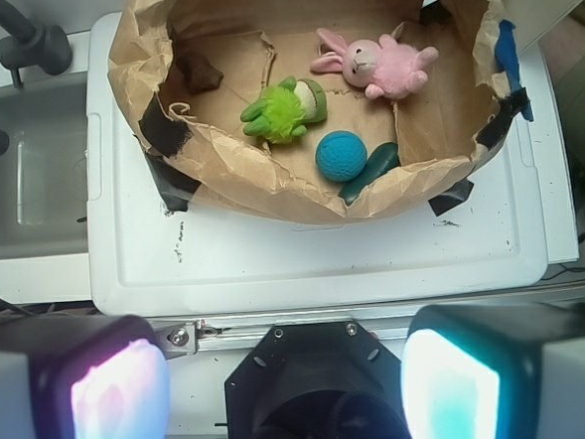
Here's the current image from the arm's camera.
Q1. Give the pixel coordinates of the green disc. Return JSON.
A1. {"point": null}

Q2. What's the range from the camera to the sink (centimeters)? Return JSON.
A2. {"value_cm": 35.8}

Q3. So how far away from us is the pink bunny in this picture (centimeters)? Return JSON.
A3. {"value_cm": 26.8}

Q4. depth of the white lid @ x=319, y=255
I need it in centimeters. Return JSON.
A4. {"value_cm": 29.1}

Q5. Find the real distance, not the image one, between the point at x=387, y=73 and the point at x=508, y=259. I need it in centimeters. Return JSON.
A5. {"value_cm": 19.5}

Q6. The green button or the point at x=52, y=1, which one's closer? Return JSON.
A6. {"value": null}

